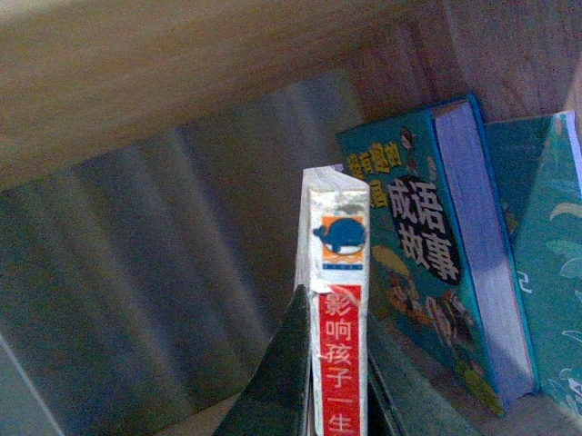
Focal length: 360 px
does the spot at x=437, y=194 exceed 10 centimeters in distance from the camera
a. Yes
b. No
a.
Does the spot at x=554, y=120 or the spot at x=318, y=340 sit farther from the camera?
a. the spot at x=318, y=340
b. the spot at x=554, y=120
b.
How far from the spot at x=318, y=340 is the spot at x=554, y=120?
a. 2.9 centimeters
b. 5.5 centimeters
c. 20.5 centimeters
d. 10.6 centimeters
c.
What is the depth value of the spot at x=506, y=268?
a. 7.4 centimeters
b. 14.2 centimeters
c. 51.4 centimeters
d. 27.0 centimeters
d.
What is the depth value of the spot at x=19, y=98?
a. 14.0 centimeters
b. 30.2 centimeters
a.
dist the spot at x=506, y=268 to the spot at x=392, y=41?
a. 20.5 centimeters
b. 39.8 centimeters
a.
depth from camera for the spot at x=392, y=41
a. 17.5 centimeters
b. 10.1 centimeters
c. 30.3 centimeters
c.
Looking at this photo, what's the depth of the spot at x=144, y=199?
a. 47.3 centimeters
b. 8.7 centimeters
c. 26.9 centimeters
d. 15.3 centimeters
a.
